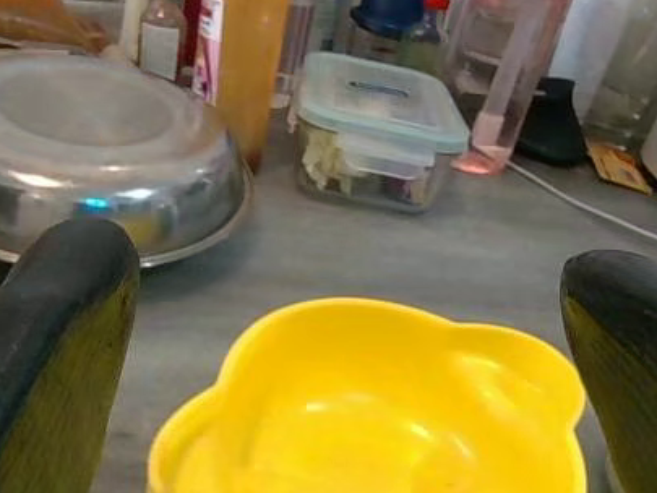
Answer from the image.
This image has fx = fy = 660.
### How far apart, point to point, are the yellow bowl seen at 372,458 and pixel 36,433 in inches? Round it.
7 inches

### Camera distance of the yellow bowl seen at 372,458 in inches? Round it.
9 inches

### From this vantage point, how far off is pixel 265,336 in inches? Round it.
8 inches

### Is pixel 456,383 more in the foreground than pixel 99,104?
yes

